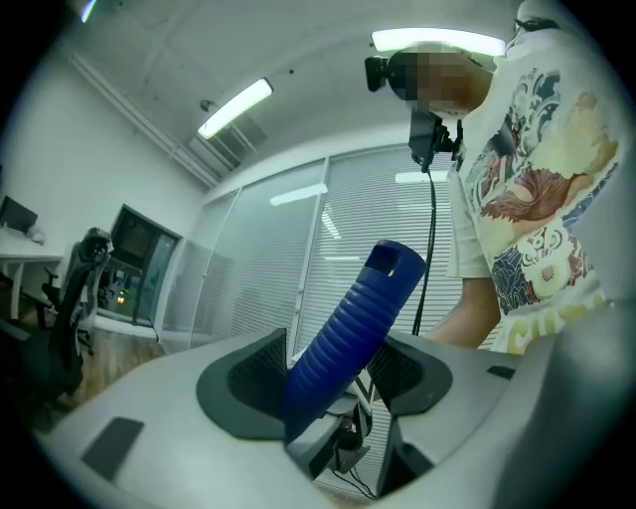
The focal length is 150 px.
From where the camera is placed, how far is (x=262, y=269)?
3.796ft

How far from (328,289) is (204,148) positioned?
3491 millimetres

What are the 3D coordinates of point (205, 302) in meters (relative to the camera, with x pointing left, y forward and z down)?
(1.247, 1.321, 0.525)

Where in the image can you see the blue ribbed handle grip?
(350, 322)

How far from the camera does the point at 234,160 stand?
98.80 inches

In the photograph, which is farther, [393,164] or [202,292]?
[202,292]

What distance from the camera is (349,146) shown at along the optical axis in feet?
4.52

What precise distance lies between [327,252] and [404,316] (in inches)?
23.81

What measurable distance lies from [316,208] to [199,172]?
301.8 centimetres

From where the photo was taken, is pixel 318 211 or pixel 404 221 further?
pixel 318 211

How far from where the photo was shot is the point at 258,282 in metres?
1.12

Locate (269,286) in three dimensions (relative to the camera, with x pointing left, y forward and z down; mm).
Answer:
(387, 1060, 246)

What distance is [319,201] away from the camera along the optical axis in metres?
1.20

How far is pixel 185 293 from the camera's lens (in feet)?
5.18

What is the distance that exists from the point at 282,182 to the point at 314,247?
3.289 ft

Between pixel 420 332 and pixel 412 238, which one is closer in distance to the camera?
pixel 420 332

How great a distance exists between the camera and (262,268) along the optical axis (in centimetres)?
116.0

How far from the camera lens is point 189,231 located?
2.37m
